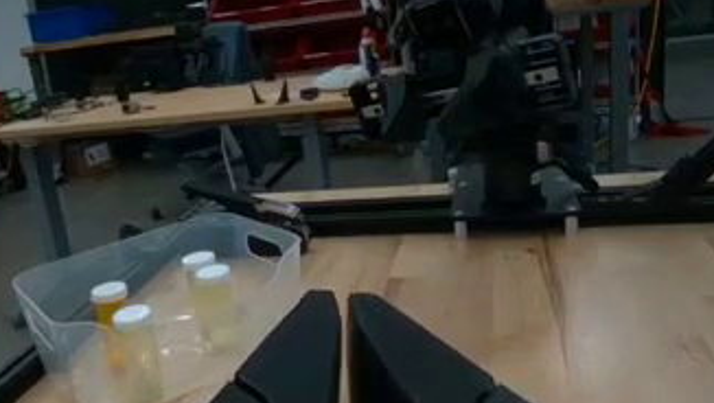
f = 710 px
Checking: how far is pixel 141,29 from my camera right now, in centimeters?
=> Looks like 349.0 centimeters.
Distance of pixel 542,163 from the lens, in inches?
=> It's roughly 29.2 inches from the lens.
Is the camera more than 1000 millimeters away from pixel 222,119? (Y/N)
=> Y.
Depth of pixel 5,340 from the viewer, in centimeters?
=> Somewhere near 217.3 centimeters.
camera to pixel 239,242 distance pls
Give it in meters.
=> Roughly 0.662 meters from the viewpoint.
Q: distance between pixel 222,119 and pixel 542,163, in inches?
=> Just about 52.5 inches.
